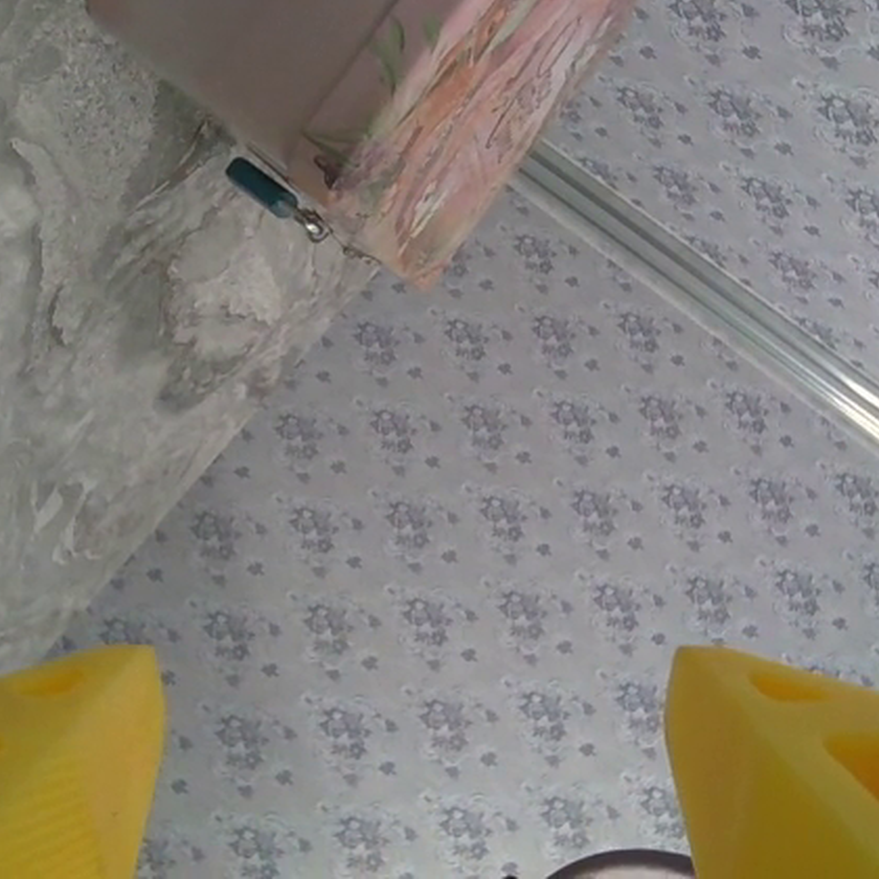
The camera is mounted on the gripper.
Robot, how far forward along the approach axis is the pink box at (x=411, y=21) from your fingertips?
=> 145mm
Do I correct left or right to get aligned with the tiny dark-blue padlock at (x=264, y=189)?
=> Left
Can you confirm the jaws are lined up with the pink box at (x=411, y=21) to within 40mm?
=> No
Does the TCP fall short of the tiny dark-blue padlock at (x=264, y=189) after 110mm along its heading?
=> Yes
